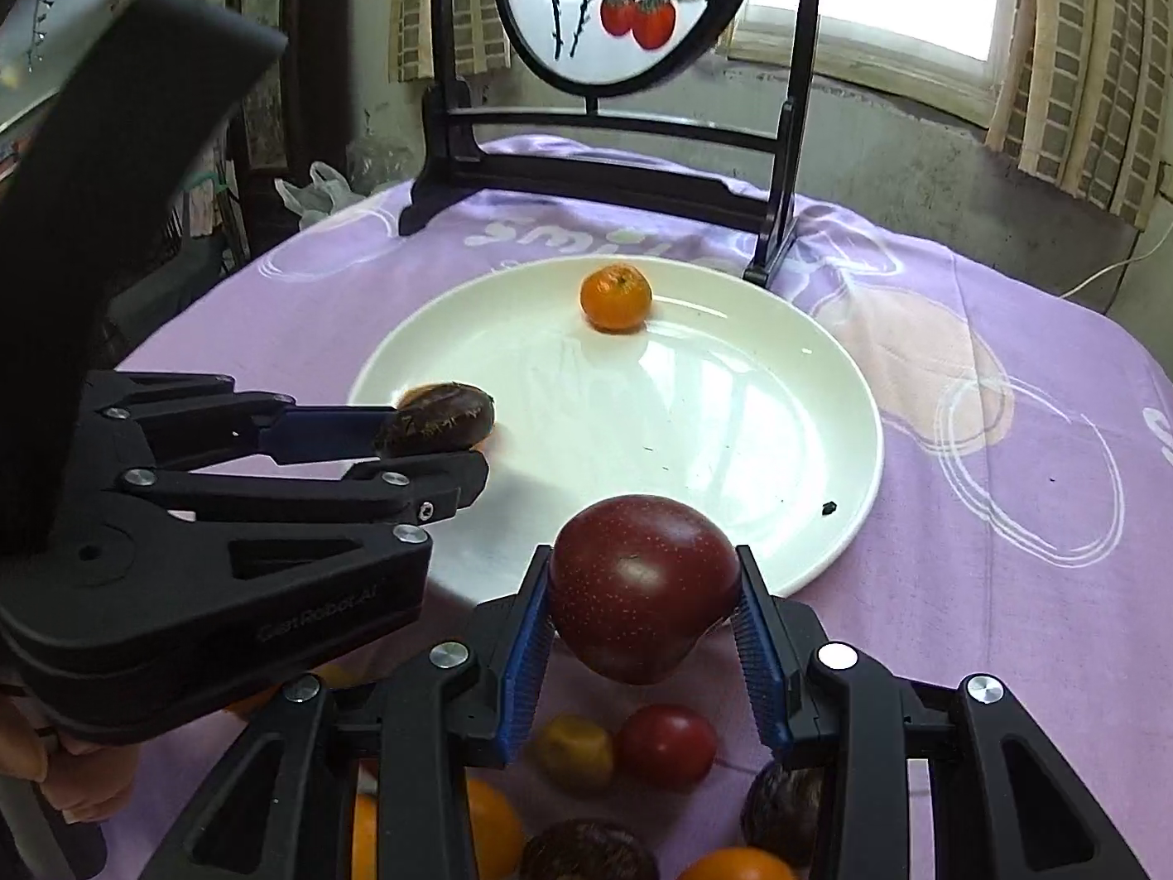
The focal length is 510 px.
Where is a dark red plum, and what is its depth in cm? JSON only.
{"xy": [642, 594], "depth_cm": 9.0}
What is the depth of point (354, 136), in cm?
119.5
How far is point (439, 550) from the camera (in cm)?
18.5
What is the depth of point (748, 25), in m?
0.737
